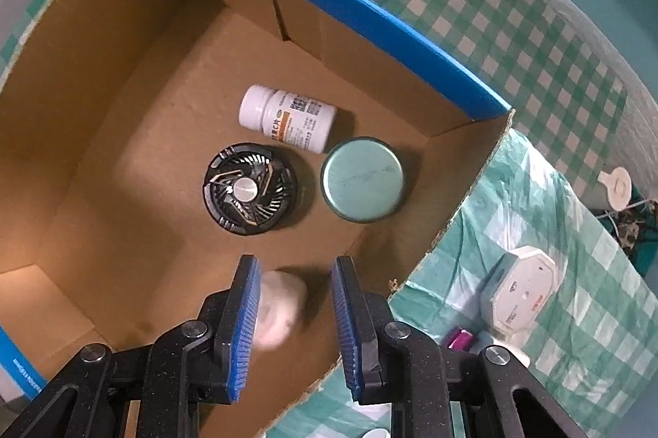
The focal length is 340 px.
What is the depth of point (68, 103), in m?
0.197
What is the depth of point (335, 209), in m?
0.166
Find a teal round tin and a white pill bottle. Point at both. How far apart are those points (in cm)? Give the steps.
Teal round tin: at (362, 172), depth ≈ 16.4 cm
White pill bottle: at (298, 120), depth ≈ 19.9 cm
Difference across the image ≈ 4.5 cm
Depth difference = 19.9 − 16.4 = 3.5 cm
Total distance = √(difference across the image² + depth difference²) = √(4.5² + 3.5²) = 5.7 cm
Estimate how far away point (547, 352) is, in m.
0.213
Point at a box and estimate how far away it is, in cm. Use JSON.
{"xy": [129, 79], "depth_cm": 24.3}
